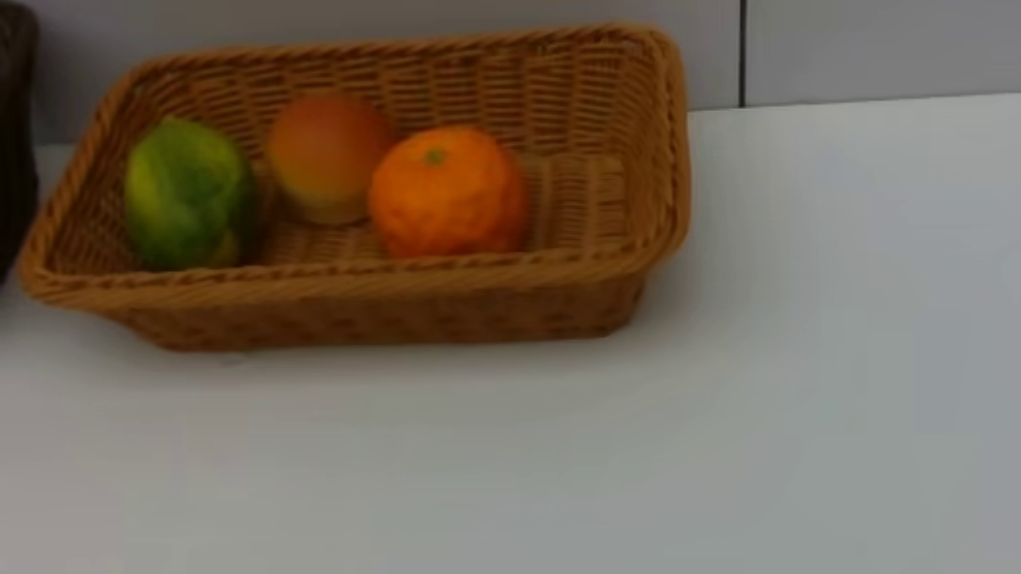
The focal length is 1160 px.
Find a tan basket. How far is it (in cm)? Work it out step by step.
Pixel: (390, 295)
Edges: (38, 218), (691, 174)
Apparent size = √((691 − 38)² + (218 − 174)²) = 654 px
Actual size ≈ 29.8 cm
Distance = focal length × actual size / apparent size = 1160 × 29.8 / 654 = 52.9 cm
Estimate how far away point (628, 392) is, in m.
0.527
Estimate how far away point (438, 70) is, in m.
0.620
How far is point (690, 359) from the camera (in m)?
0.538
